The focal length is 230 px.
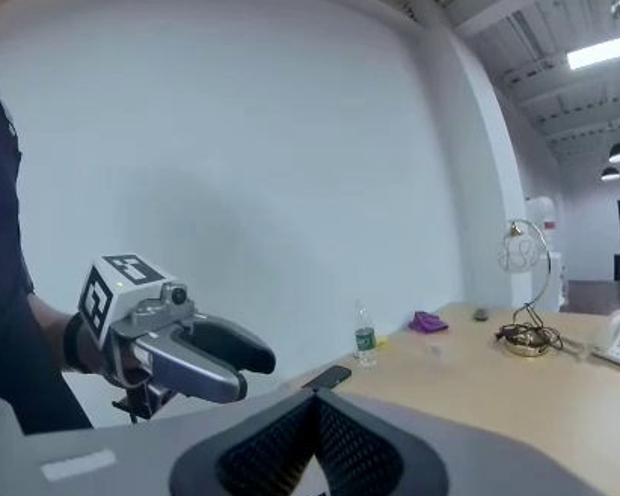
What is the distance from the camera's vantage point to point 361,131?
3.088 feet

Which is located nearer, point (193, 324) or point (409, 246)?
point (193, 324)

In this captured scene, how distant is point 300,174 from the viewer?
79.6cm

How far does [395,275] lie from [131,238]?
0.968 metres

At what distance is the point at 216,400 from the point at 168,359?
0.157 feet

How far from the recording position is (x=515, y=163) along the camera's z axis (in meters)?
1.261

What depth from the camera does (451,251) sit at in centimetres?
116.5

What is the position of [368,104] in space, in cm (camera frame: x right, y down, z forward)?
(26.7, -67.8, 98.3)

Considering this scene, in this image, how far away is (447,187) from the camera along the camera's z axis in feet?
3.938

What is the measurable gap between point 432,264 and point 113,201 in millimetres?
1303

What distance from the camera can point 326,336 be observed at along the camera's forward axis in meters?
0.776

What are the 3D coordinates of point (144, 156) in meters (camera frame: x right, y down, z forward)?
(-0.482, -0.282, 0.577)

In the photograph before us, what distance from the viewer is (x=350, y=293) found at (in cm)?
83.8

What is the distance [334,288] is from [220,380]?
2.265 feet

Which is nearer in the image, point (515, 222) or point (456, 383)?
point (456, 383)

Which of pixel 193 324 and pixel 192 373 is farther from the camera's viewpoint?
pixel 193 324

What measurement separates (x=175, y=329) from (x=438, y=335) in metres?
0.907

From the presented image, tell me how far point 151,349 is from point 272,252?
0.580 m

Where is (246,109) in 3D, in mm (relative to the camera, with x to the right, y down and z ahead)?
(-217, -482, 731)

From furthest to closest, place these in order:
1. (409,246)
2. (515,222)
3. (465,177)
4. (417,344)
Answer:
1. (465,177)
2. (409,246)
3. (417,344)
4. (515,222)

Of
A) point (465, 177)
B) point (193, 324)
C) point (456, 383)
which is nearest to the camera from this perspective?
point (193, 324)

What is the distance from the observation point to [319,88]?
0.871 m

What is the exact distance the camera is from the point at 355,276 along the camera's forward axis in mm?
853
